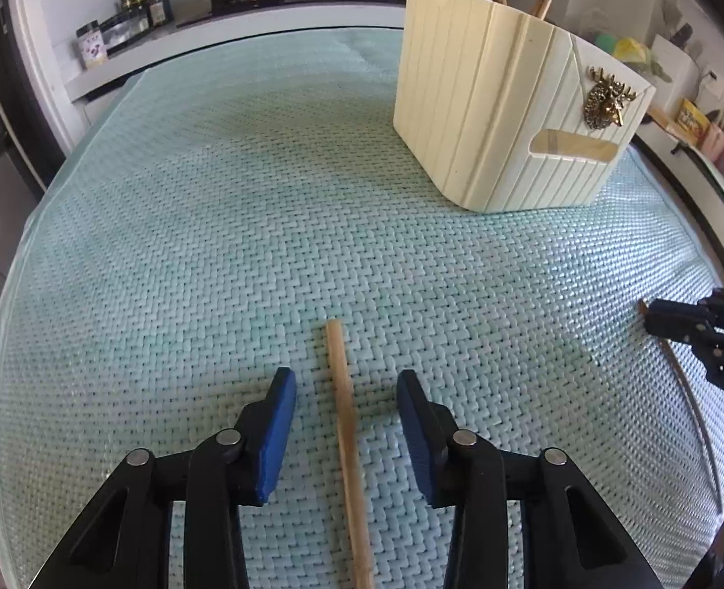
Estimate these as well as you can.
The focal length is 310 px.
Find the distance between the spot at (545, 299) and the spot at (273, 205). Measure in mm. 166 millimetres
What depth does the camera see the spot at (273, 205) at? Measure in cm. 17.6 centimetres
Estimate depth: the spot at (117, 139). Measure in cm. 22.9 centimetres
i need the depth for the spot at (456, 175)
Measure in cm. 16.8 centimetres
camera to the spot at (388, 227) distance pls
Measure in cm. 17.0 centimetres
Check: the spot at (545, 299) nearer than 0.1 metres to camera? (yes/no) No
